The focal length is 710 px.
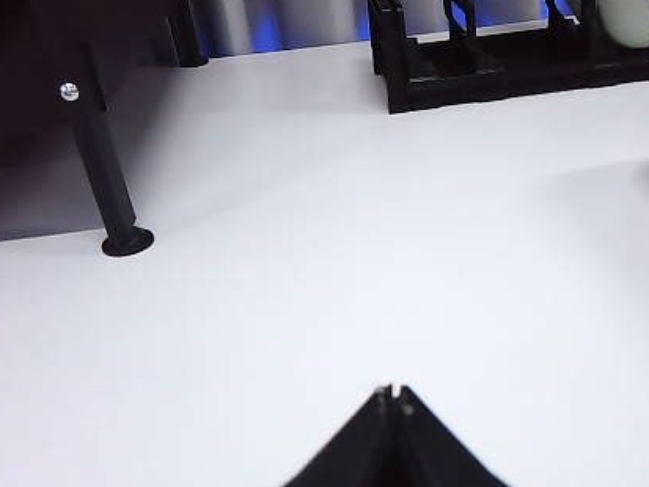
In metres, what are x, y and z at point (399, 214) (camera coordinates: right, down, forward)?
(0.045, -0.017, 0.423)

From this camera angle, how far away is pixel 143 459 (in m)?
0.28

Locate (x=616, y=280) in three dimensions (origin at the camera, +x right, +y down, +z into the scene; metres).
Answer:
(0.143, 0.018, 0.337)

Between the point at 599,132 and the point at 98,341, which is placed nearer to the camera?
the point at 98,341

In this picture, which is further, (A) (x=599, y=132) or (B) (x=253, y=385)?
(A) (x=599, y=132)

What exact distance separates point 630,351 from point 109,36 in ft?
1.08

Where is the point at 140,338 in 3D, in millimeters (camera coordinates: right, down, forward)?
(-87, 45, 348)

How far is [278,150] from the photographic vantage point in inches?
20.88

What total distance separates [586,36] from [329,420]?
1.375ft

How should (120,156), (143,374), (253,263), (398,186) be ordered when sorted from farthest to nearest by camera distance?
(120,156)
(398,186)
(253,263)
(143,374)

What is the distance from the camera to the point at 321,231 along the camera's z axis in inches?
16.45

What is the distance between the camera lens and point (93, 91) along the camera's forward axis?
1.243ft

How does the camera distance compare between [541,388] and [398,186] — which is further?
[398,186]

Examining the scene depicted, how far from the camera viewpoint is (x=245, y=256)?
0.40 meters

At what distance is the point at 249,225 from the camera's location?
1.427ft

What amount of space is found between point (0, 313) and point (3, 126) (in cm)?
9.5

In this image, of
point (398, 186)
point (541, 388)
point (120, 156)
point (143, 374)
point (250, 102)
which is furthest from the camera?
point (250, 102)

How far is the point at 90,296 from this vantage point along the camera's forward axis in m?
0.39

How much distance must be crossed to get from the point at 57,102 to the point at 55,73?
15 millimetres

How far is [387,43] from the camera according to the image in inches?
21.64

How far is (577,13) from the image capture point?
0.58m

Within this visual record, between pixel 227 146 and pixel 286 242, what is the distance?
0.16m

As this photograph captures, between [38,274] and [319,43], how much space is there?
0.46 meters
